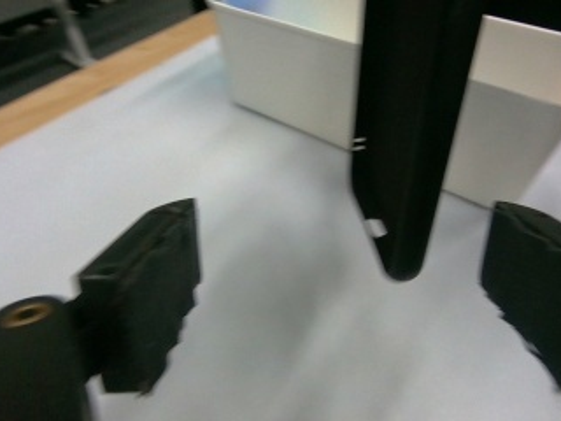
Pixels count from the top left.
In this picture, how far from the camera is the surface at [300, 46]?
About 27.0cm

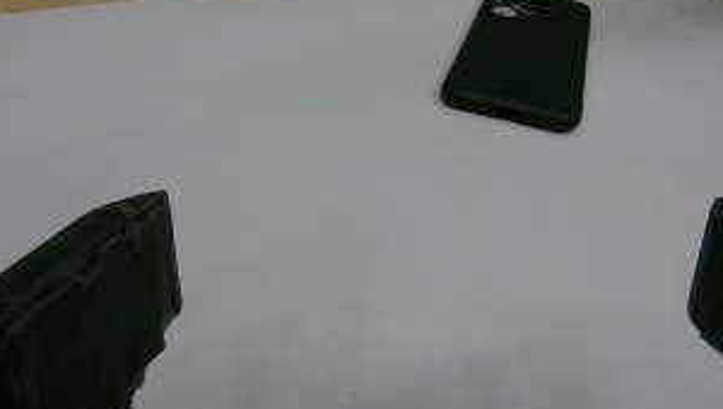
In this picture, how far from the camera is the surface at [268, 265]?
About 20.7cm

